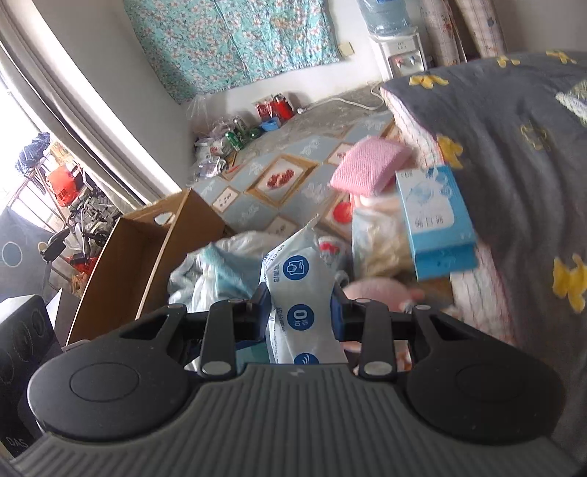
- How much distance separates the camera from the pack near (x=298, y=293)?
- Maybe 12.7 cm.
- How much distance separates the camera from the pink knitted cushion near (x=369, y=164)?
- Maybe 36.2 cm.
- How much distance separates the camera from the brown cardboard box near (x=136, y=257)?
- Maybe 62.1 cm.
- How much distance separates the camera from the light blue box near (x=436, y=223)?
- Maybe 25.8 cm.
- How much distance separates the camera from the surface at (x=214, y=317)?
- Maybe 8.0 cm.
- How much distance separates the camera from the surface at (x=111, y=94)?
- Maybe 123.5 cm.
